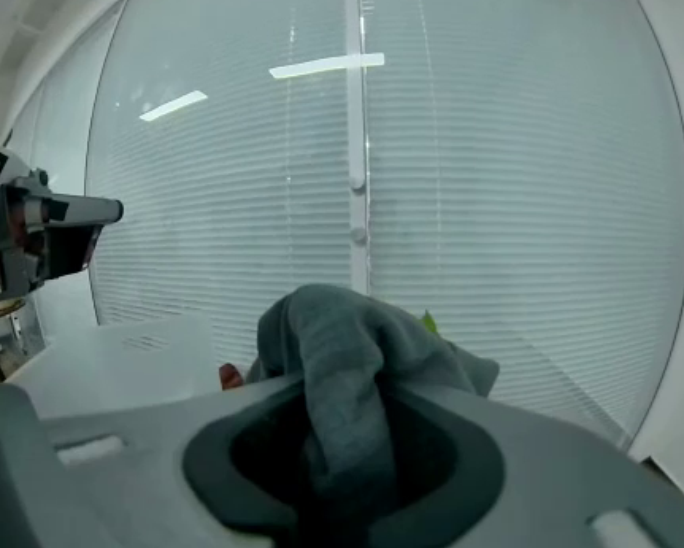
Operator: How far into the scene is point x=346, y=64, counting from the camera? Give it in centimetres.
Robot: Point x=346, y=64 sits about 44.3 centimetres away.
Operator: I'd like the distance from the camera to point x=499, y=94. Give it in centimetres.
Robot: Somewhere near 39.5 centimetres.
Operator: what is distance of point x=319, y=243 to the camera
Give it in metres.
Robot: Approximately 0.549 metres.
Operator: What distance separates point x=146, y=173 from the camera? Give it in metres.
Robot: I'd say 0.600 metres.
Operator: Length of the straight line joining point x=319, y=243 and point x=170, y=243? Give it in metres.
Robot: 0.465 metres or so.
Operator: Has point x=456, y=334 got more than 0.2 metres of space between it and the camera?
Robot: yep
